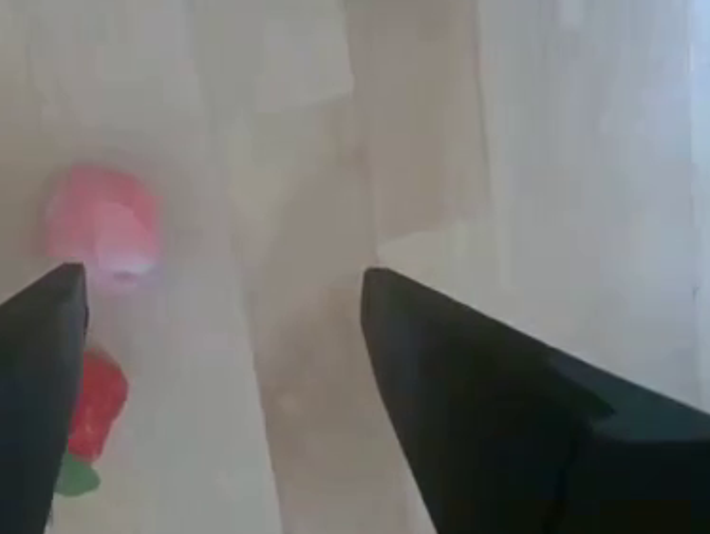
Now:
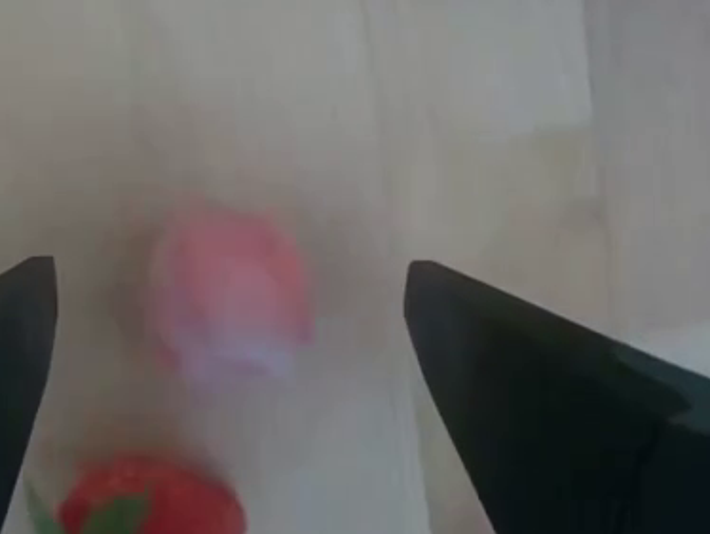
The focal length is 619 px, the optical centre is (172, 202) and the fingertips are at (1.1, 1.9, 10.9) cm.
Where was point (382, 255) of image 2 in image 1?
[215, 197]
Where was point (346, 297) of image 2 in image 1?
[191, 227]
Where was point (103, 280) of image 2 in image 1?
[14, 221]
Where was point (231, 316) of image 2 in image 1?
[113, 242]
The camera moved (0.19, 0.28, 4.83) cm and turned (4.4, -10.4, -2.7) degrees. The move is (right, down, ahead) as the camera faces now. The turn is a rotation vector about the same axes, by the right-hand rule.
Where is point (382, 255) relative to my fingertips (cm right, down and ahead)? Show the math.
In image 1: (215, 197)
Lens distortion: small
With the camera's turn undone = (215, 197) rotated by (-4.4, 10.4, 2.7) degrees = (330, 250)
Disparity in x = 330 - 382 = -52 px
Pixels from centre = 330 - 172 = 158 px
Depth = (focal length · move right - pixels from centre · move ahead) / disparity = (619 · 0.19 - 158 · 4.83) / (-52) = (117.61 - 763.14) / (-52) = -645.53 / (-52) = 12.4 cm
Right of the camera = (x - centre x) · depth / focal length = (382 - 172) · 12.4 / 619 = 4.2 cm
Down from the camera = (y - centre y) · depth / focal length = (255 - 202) · 12.4 / 619 = 1.1 cm
Offset = (right, down, depth) - fingertips = (4.2, 1.1, 12.4) - (1.1, 1.9, 10.9) = (3.1, -0.8, 1.5) cm
Would the fingertips close on that exact spot? no
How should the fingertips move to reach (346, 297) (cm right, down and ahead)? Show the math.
In image 1: (191, 227)
Lens distortion: small
With the camera's turn undone = (191, 227) rotated by (-4.4, 10.4, 2.7) degrees = (303, 280)
Disparity in x = 303 - 346 = -43 px
Pixels from centre = 303 - 172 = 131 px
Depth = (focal length · move right - pixels from centre · move ahead) / disparity = (619 · 0.19 - 131 · 4.83) / (-43) = (117.61 - 632.73) / (-43) = -515.12 / (-43) = 12.0 cm
Right of the camera = (x - centre x) · depth / focal length = (346 - 172) · 12.0 / 619 = 3.4 cm
Down from the camera = (y - centre y) · depth / focal length = (297 - 202) · 12.0 / 619 = 1.8 cm
Offset = (right, down, depth) - fingertips = (3.4, 1.8, 12.0) - (1.1, 1.9, 10.9) = (2.3, -0.1, 1.1) cm
Would the fingertips close on that exact spot? maybe
